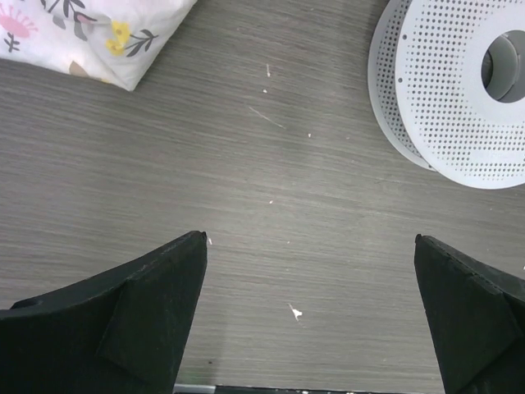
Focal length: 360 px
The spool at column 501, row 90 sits 0.265 m from the gripper's fingertips.
